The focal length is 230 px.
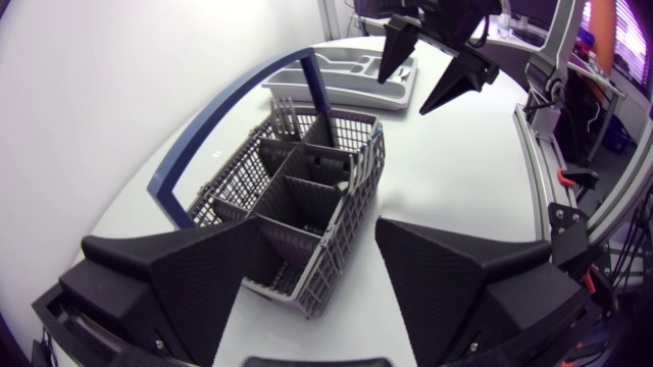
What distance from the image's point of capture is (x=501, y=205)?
0.26 metres

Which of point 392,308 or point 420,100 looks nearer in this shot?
point 392,308

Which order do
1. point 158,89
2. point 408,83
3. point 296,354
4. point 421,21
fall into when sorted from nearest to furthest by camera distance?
point 296,354 < point 421,21 < point 408,83 < point 158,89

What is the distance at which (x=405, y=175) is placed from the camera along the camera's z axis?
341 millimetres

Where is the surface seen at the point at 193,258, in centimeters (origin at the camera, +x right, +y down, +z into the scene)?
(-3.6, 2.7, 5.6)

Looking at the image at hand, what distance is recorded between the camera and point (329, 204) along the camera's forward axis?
240 mm

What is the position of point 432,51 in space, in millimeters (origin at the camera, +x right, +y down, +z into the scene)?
(417, -416, 688)

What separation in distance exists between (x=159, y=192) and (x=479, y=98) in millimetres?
622

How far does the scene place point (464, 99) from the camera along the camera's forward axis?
45.3cm

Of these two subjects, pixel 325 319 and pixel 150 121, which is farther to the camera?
pixel 150 121

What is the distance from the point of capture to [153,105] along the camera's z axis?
1.758ft

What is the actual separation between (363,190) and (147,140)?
62.8 centimetres

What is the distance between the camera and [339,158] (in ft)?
0.85

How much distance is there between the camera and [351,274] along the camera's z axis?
254 mm

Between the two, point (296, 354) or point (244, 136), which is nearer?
point (296, 354)

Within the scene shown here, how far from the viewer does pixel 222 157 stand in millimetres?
465

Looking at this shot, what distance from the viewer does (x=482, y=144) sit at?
350mm

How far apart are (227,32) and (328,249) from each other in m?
0.83

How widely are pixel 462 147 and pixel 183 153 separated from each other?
1.360ft

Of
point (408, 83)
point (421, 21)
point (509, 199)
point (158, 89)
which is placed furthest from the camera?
point (158, 89)

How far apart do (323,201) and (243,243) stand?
0.15 m

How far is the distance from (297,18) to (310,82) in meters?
1.02

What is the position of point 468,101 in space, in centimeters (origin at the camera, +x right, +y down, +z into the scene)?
(36.0, -15.4, 44.7)
